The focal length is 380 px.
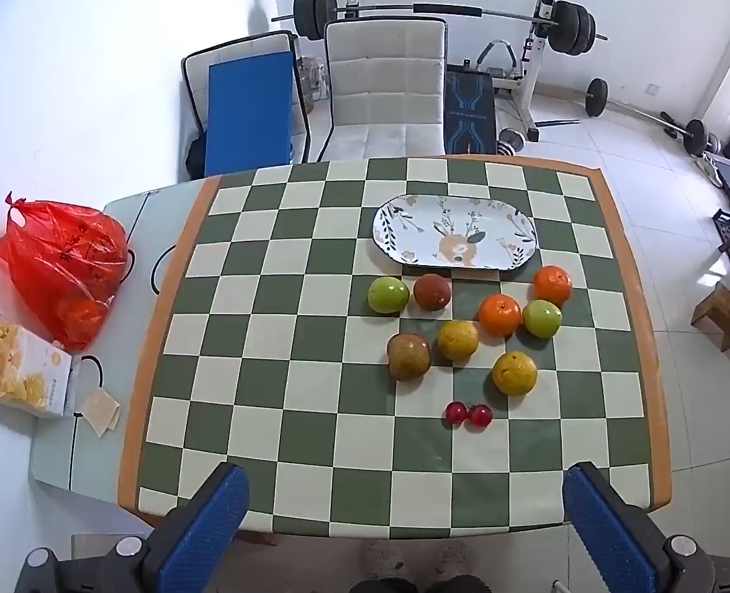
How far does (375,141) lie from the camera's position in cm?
127.1

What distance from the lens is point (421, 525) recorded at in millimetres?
421

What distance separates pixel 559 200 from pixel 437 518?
62.8 centimetres

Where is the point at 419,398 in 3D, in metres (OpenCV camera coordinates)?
(0.075, 0.141, 0.509)

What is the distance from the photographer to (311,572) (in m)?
0.946

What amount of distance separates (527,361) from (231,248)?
21.33 inches

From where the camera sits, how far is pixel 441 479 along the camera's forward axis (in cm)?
44.9

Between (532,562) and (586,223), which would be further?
(532,562)

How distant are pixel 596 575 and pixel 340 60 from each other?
1945 mm

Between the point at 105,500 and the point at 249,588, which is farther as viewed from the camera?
the point at 249,588

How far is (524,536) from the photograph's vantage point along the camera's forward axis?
94.6 centimetres

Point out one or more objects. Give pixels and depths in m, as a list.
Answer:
- floral plate (455, 233): 0.641 m
- checkered table (303, 403): 0.521 m

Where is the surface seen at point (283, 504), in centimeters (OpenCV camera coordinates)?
(-11.7, 27.5, 45.0)

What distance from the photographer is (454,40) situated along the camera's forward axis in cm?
191.6

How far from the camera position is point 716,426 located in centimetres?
101.0

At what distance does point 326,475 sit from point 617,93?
2955mm

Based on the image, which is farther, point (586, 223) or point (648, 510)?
point (586, 223)

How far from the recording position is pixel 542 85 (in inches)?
83.92
